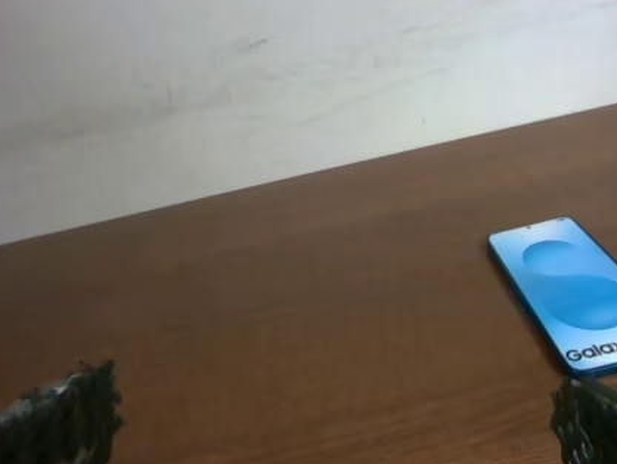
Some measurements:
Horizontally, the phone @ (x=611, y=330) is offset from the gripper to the right.
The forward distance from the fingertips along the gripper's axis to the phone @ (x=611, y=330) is 171 millimetres.
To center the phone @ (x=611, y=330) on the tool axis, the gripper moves 168 millimetres right and 117 millimetres down.
